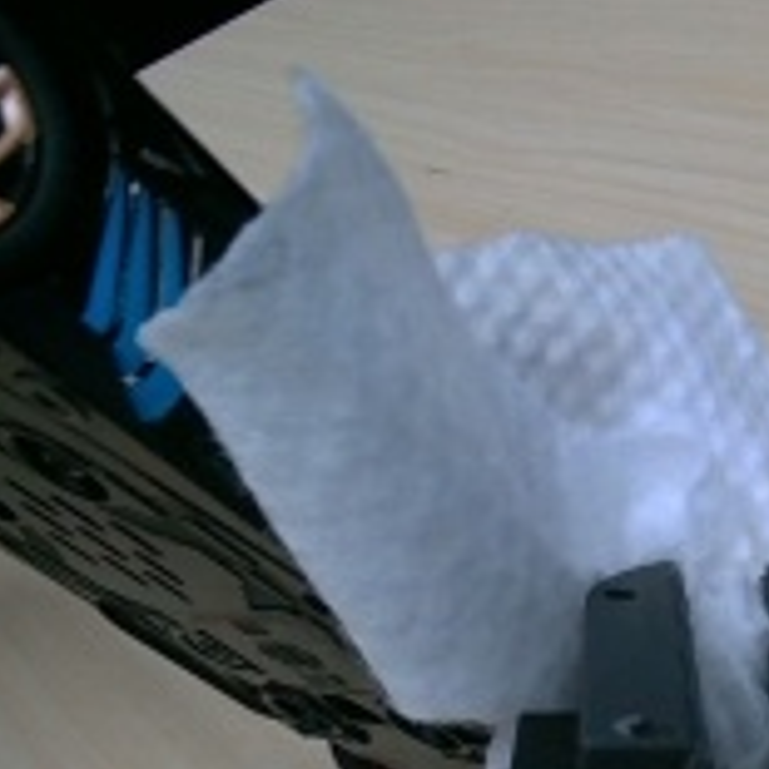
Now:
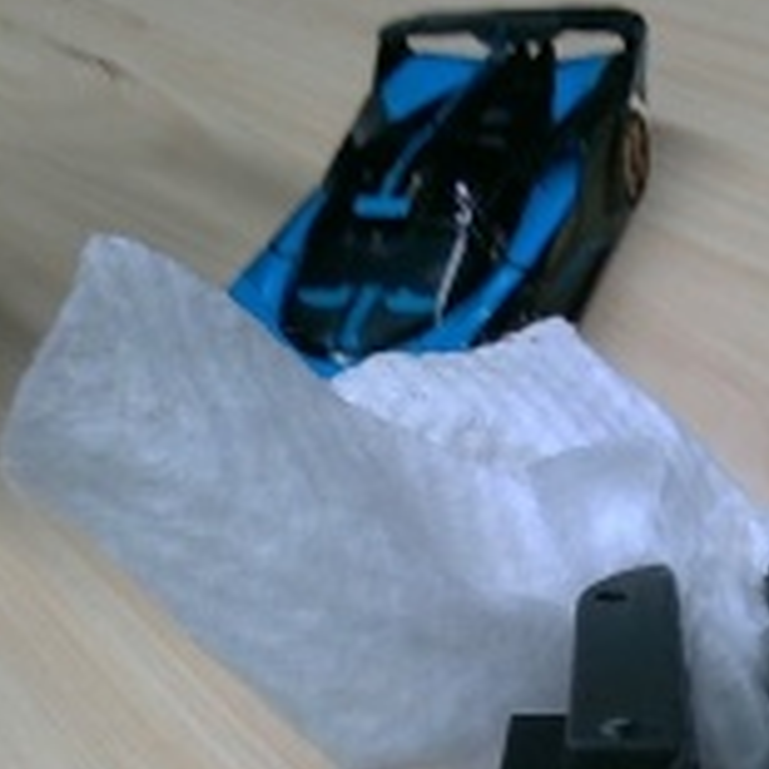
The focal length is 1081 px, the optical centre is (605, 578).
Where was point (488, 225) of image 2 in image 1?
hidden
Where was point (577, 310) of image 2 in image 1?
hidden
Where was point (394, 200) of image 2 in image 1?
hidden
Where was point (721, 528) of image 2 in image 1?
moved
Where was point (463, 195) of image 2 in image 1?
hidden
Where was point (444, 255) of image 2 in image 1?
hidden
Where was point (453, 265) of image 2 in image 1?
hidden
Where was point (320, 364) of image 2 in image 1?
hidden
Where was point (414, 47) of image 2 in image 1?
hidden
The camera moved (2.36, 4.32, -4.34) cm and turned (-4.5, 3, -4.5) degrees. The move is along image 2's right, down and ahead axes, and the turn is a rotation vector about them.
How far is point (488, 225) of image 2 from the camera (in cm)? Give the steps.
In image 1: hidden, so can't triangulate
Estimated depth ≈ 21.2 cm
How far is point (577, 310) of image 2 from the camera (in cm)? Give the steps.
In image 1: hidden, so can't triangulate
Estimated depth ≈ 23.0 cm
